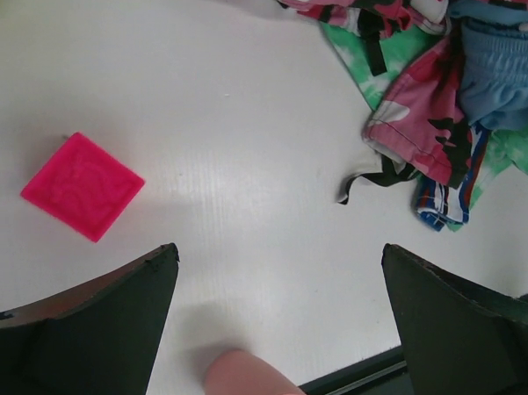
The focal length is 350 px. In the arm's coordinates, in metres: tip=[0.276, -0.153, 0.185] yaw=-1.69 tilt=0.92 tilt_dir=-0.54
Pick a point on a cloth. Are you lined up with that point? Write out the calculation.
Cloth: at (512, 78)
Where the gripper would land, going straight down: (190, 218)
Offset right in the picture ≈ 0.330 m
Offset up in the picture ≈ 0.144 m
Picture right, in the arm's axes = (cos(yaw), sin(yaw)) = (cos(-1.69), sin(-1.69)) = (-0.119, -0.993)
Picture up, in the arm's axes = (-sin(yaw), cos(yaw)) = (0.993, -0.119)
Move = offset right × picture right + offset up × picture up = 0.330 × (-0.119, -0.993) + 0.144 × (0.993, -0.119) = (0.104, -0.345) m
New position = tip + move = (0.276, -0.153) + (0.104, -0.345) = (0.380, -0.498) m
Length of the move = √(0.104² + (-0.345)²) = 0.360 m
Lined up (within 0.02 m)? 0.360 ≥ 0.02, so no
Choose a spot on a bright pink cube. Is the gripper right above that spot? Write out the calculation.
Bright pink cube: at (84, 188)
Where the gripper would land, going straight down: (190, 218)
Offset right in the picture ≈ -0.077 m
Offset up in the picture ≈ 0.027 m
Picture right, in the arm's axes = (cos(yaw), sin(yaw)) = (cos(-1.69), sin(-1.69)) = (-0.119, -0.993)
Picture up, in the arm's axes = (-sin(yaw), cos(yaw)) = (0.993, -0.119)
Move = offset right × picture right + offset up × picture up = -0.077 × (-0.119, -0.993) + 0.027 × (0.993, -0.119) = (0.036, 0.073) m
New position = tip + move = (0.276, -0.153) + (0.036, 0.073) = (0.312, -0.080) m
Length of the move = √(0.036² + 0.073²) = 0.081 m
Lined up (within 0.02 m)? 0.081 ≥ 0.02, so no
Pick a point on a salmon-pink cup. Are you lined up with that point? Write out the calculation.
Salmon-pink cup: at (244, 386)
Where the gripper would land, going straight down: (190, 218)
Offset right in the picture ≈ 0.020 m
Offset up in the picture ≈ -0.120 m
Picture right, in the arm's axes = (cos(yaw), sin(yaw)) = (cos(-1.69), sin(-1.69)) = (-0.119, -0.993)
Picture up, in the arm's axes = (-sin(yaw), cos(yaw)) = (0.993, -0.119)
Move = offset right × picture right + offset up × picture up = 0.020 × (-0.119, -0.993) + (-0.120) × (0.993, -0.119) = (-0.122, -0.006) m
New position = tip + move = (0.276, -0.153) + (-0.122, -0.006) = (0.154, -0.159) m
Length of the move = √((-0.122)² + (-0.006)²) = 0.122 m
Lined up (within 0.02 m)? 0.122 ≥ 0.02, so no
